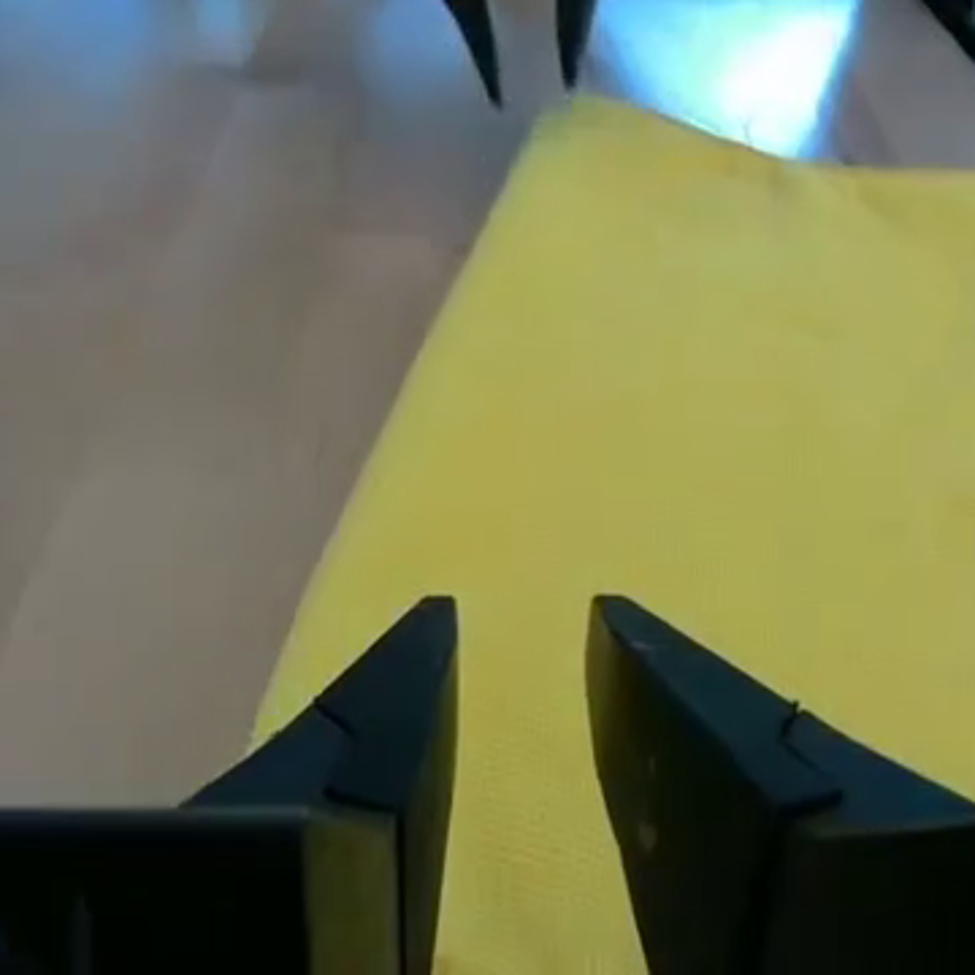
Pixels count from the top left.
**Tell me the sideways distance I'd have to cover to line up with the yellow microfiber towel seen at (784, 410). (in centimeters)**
8.1 cm right, more or less.

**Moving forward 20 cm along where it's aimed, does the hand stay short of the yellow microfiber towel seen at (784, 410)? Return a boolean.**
false

